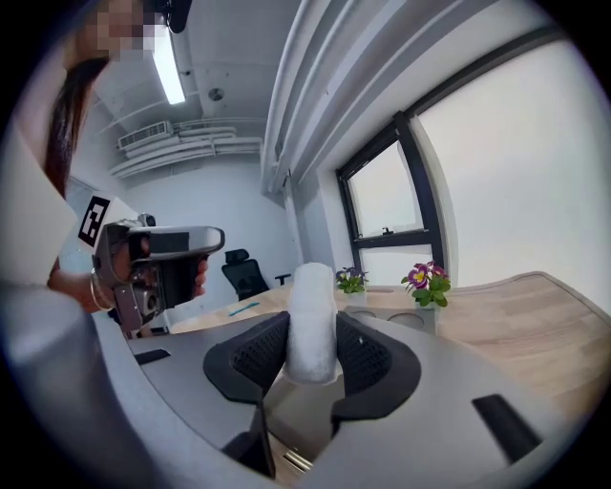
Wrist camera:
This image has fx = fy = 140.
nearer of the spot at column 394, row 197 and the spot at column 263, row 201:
the spot at column 394, row 197
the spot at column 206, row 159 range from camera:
6.7ft
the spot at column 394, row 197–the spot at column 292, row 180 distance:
5.1ft
